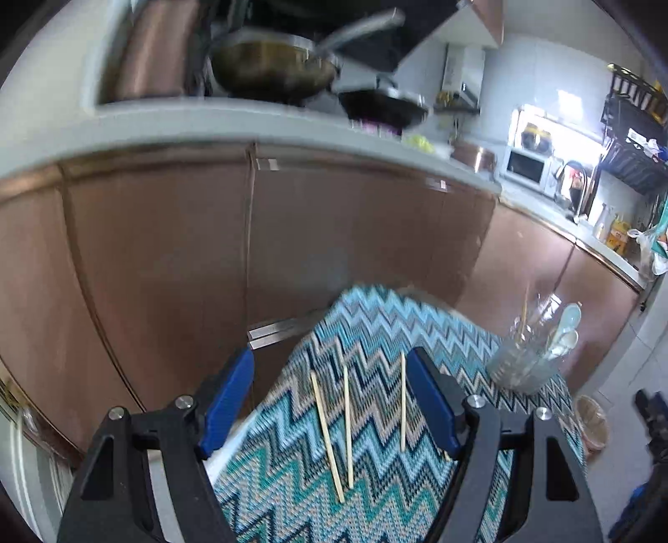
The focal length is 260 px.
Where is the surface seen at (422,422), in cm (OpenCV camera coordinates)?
(13.1, 20.1, 30.9)

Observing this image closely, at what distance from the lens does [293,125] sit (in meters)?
0.30

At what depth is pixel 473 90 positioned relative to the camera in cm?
111.7

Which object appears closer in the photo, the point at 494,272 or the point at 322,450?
the point at 322,450

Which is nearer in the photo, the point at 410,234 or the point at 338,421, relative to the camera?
the point at 338,421

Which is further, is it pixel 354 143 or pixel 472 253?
pixel 472 253

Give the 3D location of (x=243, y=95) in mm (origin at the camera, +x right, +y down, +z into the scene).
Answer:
(-202, -429, 453)

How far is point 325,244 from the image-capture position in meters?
0.47

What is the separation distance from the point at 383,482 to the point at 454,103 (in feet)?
5.83

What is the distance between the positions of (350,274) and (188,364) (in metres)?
0.38

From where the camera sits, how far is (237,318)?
42.3 cm

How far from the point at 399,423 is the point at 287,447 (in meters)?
0.15

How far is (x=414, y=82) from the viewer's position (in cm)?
103.6

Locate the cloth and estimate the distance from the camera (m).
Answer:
(375, 330), 0.476 m

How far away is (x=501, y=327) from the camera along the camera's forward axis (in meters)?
1.11

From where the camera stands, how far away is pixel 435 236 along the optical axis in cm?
73.2

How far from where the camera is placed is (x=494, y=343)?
0.50 m

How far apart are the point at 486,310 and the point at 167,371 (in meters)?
1.36
